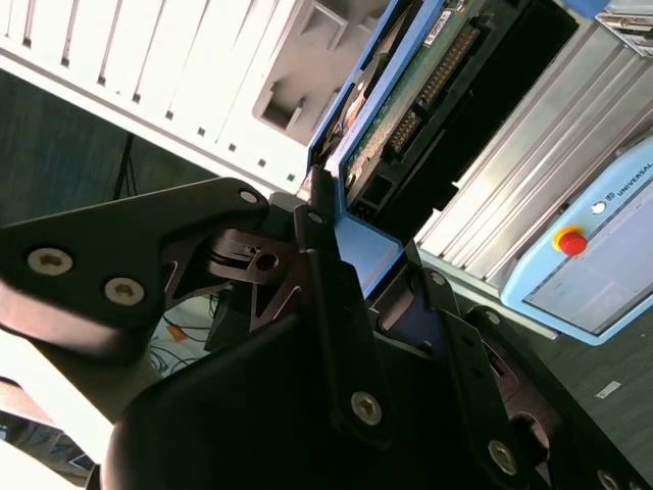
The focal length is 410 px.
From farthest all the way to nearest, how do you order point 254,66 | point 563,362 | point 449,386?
point 563,362, point 254,66, point 449,386

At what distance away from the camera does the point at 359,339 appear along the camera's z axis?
0.268ft

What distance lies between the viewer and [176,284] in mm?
98

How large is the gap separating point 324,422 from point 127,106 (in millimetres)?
497

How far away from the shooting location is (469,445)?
7.2cm

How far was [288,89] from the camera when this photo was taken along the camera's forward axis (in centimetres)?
44.5

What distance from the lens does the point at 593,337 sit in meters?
0.607

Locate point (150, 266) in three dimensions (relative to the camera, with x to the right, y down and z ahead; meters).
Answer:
(-0.033, 0.005, 0.077)

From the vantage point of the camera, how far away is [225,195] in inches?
4.26

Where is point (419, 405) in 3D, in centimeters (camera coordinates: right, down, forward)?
(1.9, 3.4, 8.2)

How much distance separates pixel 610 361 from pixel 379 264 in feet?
7.278

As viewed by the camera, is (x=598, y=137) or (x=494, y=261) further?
(x=494, y=261)

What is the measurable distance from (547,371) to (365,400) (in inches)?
2.69

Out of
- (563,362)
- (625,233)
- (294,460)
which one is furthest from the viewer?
(563,362)

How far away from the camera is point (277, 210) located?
0.396 feet

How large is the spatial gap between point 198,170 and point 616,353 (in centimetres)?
196.2

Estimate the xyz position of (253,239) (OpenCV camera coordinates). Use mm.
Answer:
(-19, -1, 108)

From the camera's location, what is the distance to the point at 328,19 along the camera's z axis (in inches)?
15.81

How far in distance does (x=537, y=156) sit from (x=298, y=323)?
49.5 cm

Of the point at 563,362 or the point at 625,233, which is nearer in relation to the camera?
the point at 625,233

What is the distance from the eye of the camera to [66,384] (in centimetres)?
6.4

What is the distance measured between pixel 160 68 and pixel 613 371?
225.8 cm
